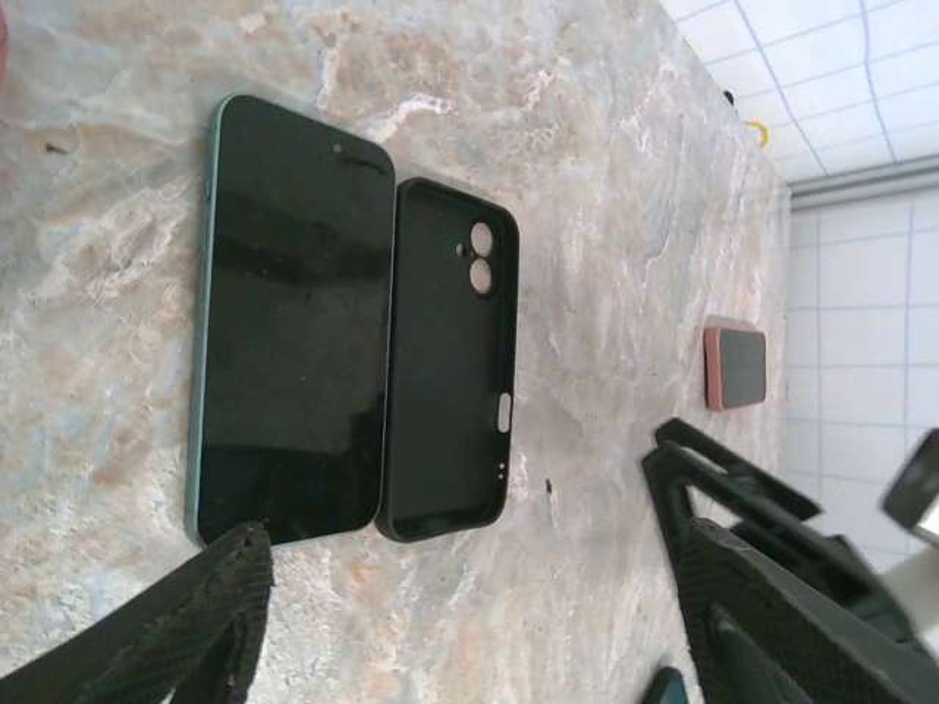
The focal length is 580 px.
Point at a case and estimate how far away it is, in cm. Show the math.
Pixel: (448, 360)
Edges: (439, 534), (461, 193)
Size in pixels = √((461 - 439)² + (534 - 193)²) = 342 px
Real size ≈ 15.2 cm
Distance from the camera = focal length × real size / size in pixels = 580 × 15.2 / 342 = 25.8 cm
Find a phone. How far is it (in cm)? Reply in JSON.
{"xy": [288, 314], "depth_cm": 19.2}
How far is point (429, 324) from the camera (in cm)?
24.9
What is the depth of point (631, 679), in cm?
38.7
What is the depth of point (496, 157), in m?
0.289
